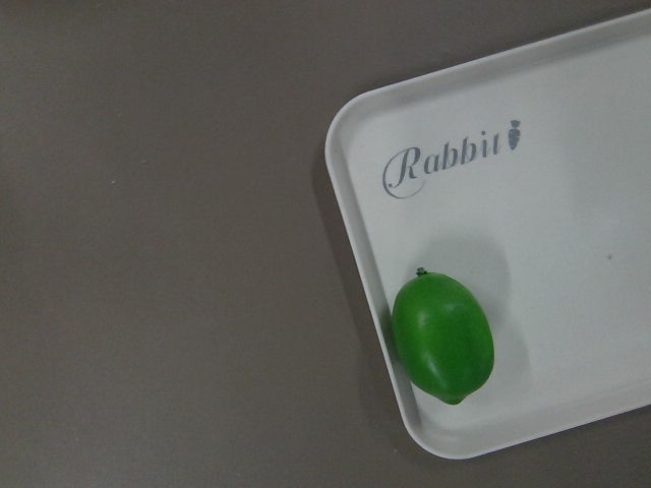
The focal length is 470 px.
Operator: Straight-line distance, pixel (103, 123) to pixel (282, 234) (millimetres)? Roughly is fine. Don't use digits.
Robot: one hundred twenty-two millimetres
Operator: I'm wondering how far pixel (79, 130) is from pixel (167, 66). Give it in millimetres. Roughly is fine. Don't use digits.
Robot: sixty-three millimetres
Operator: Check: pixel (103, 123) nearer than 400 millimetres to camera?
Robot: yep
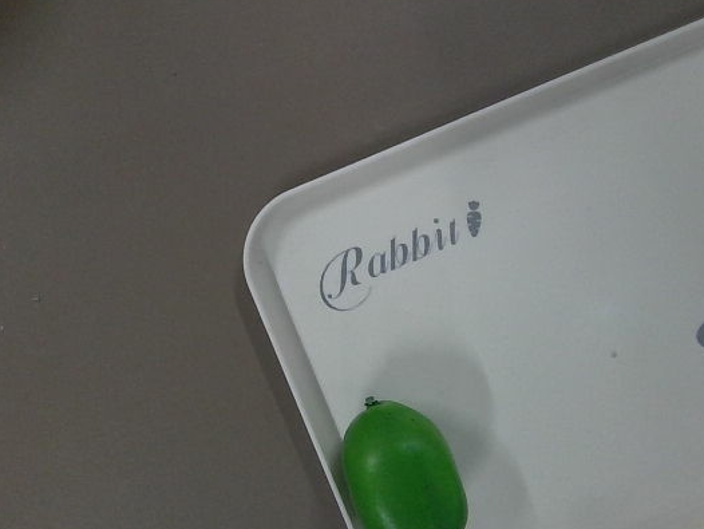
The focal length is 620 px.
Operator: Straight-line distance, pixel (627, 168) to pixel (32, 367) (millimetres)? Roughly is fine. Don't use digits.
Robot: three hundred six millimetres
Operator: I'm wondering how far pixel (506, 456) is from pixel (399, 273). Give it in millimetres. Roughly is fine. Don't use digits.
Robot: one hundred two millimetres
Operator: Check: pixel (627, 168) nearer than 100 millimetres to camera?
Robot: nope
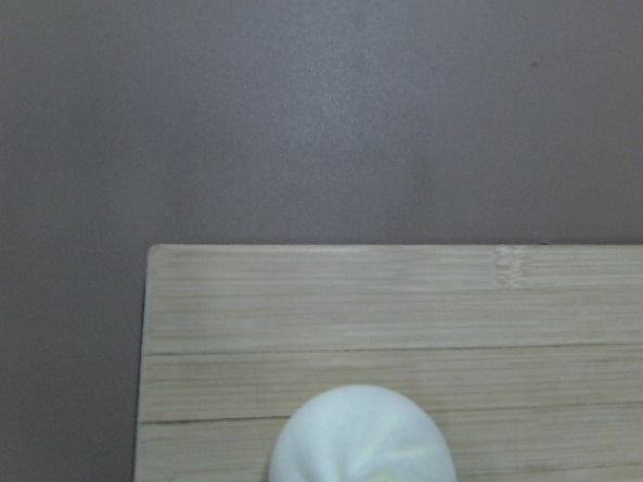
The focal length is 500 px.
Operator: Straight-line distance, pixel (258, 84) to pixel (390, 3) (millimetres)? Roughly is fine. Don't use digits.
Robot: eighty-five millimetres
Operator: I'm wondering how far pixel (418, 51) is from pixel (397, 74). Give it in millimetres. Roughly is fine. Don't use digits.
Robot: eighteen millimetres
Operator: Check: pixel (397, 74) nearer than 600 millimetres to camera?
Robot: yep
